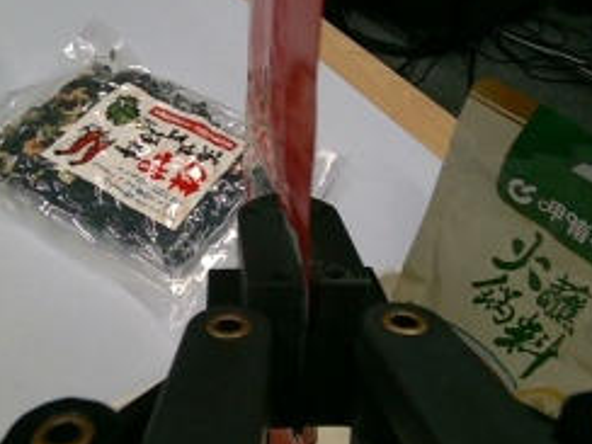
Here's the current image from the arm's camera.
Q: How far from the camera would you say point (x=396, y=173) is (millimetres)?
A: approx. 431 mm
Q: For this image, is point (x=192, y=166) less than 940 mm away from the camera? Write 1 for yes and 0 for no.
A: 1
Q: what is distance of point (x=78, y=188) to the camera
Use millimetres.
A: approx. 355 mm
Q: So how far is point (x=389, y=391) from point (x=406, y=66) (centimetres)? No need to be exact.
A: approx. 174 cm
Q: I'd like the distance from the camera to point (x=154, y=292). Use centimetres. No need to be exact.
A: approx. 33 cm
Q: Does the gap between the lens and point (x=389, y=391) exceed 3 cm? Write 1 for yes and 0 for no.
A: 1
